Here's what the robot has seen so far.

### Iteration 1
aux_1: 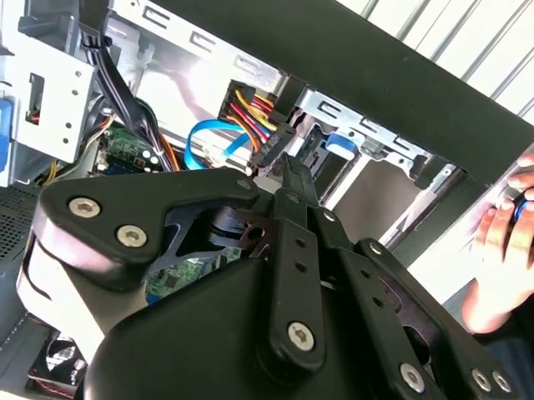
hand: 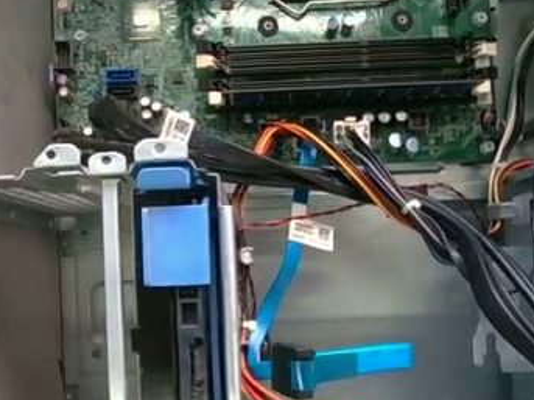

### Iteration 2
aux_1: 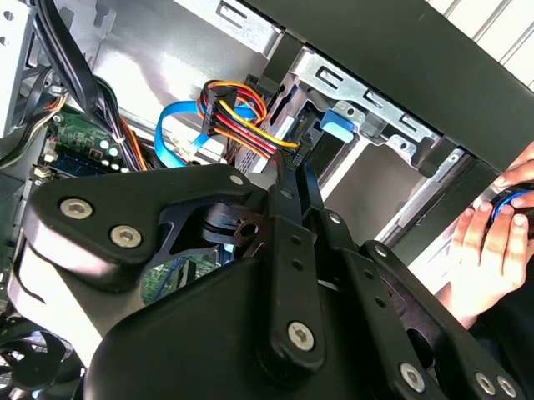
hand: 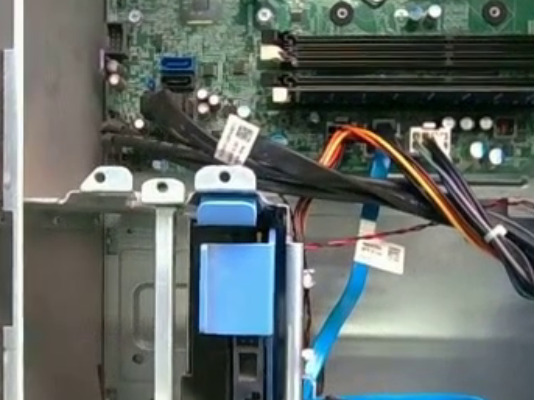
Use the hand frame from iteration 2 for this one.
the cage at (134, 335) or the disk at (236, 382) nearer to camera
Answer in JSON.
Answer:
{"result": "disk"}
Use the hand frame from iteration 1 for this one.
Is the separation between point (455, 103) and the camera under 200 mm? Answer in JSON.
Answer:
{"result": false}

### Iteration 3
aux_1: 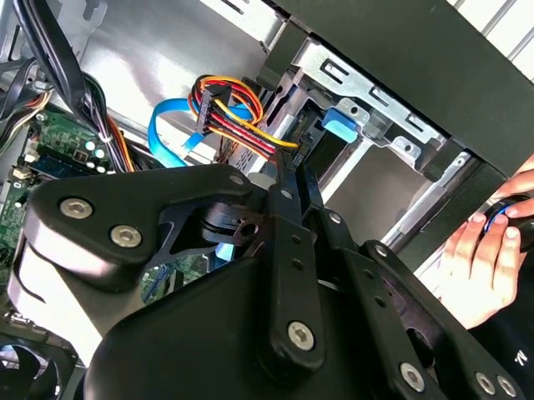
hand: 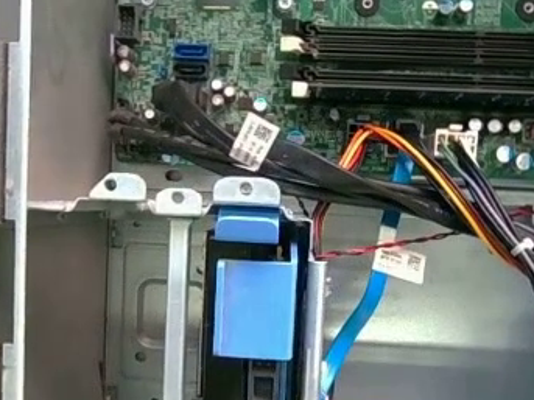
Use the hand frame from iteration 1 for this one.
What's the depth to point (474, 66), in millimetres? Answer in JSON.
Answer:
{"result_mm": 348}
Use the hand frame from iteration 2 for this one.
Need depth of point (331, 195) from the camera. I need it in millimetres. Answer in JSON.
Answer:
{"result_mm": 261}
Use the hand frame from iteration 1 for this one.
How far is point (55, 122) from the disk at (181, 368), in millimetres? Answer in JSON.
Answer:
{"result_mm": 196}
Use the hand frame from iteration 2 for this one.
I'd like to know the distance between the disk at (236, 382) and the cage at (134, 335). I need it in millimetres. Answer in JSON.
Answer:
{"result_mm": 163}
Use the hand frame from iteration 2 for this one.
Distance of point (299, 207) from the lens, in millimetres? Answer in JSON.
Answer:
{"result_mm": 264}
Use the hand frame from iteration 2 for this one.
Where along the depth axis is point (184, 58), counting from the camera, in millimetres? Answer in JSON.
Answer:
{"result_mm": 312}
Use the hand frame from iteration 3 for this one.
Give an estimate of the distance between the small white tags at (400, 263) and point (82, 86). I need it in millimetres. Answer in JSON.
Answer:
{"result_mm": 153}
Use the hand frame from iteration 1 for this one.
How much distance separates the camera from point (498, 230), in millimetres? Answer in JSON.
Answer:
{"result_mm": 316}
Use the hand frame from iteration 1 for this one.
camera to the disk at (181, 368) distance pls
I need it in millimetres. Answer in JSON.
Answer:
{"result_mm": 200}
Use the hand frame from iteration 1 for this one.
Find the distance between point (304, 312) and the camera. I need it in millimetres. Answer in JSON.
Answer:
{"result_mm": 355}
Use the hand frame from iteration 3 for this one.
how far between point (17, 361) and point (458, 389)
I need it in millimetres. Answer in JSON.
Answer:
{"result_mm": 237}
